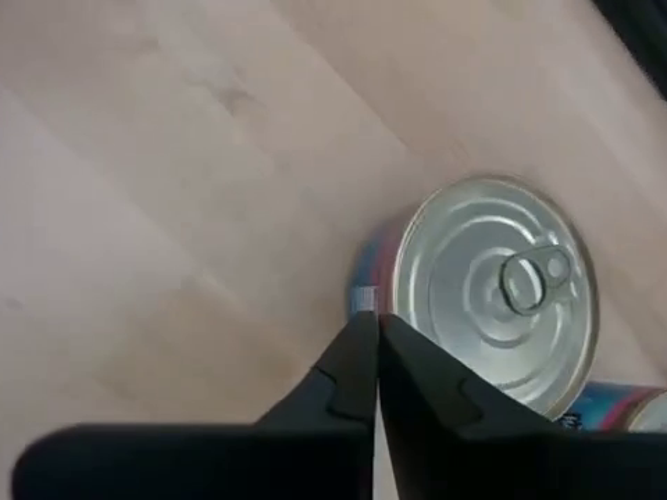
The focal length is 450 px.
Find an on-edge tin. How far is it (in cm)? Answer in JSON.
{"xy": [473, 264], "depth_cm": 16.1}
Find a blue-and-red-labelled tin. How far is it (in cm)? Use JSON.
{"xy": [616, 407], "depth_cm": 17.3}
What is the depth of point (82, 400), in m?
0.134
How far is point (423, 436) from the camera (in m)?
0.070
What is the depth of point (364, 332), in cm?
9.2
